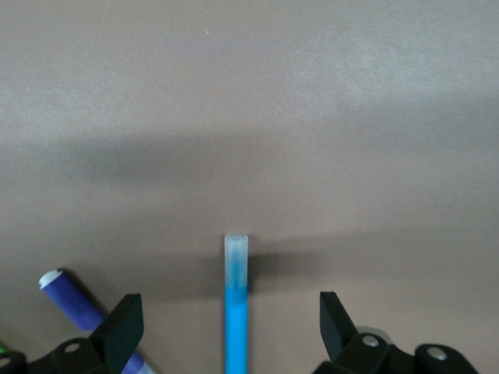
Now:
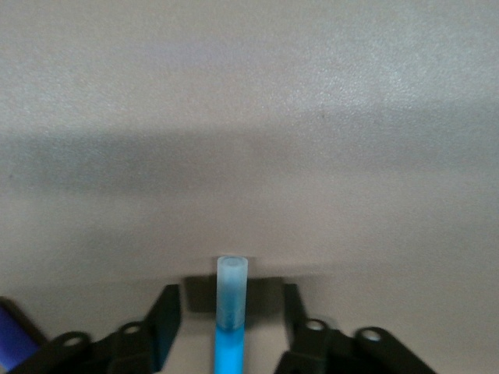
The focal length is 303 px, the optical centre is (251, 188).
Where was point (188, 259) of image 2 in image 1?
[202, 237]
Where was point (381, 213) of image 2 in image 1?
[352, 197]
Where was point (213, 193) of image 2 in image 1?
[219, 185]
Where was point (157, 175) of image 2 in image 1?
[177, 173]
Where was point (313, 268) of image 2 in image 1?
[300, 242]
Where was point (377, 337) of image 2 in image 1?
on the gripper
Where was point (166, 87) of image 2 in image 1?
[182, 106]
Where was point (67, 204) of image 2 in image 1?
[111, 197]
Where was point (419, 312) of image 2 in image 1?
[388, 276]
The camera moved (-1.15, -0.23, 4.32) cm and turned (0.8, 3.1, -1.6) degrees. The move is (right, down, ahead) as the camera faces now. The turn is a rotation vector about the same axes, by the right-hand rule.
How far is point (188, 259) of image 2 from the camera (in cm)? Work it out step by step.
Match in image 1: (202, 237)
Lens distortion: small
Without the rotation = (202, 237) rotated by (-0.8, -3.1, 1.6) degrees = (183, 240)
Shift in y = 240 - 259 = -19 px
Pixels from centre = 240 - 188 = 52 px
Depth = (focal length · move down - pixels from centre · move ahead) / shift = (303 · (-0.23) - 52 · 4.32) / (-19) = (-69.69 - 224.64) / (-19) = -294.33 / (-19) = 15.5 cm
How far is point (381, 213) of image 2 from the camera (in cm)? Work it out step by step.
Match in image 1: (352, 197)
Lens distortion: small
Without the rotation = (352, 197) rotated by (-0.8, -3.1, 1.6) degrees = (334, 204)
Shift in x = 334 - 381 = -47 px
Pixels from centre = 334 - 251 = 83 px
Depth = (focal length · move right - pixels from centre · move ahead) / shift = (303 · (-1.15) - 83 · 4.32) / (-47) = (-348.45 - 358.56) / (-47) = -707.01 / (-47) = 15.0 cm
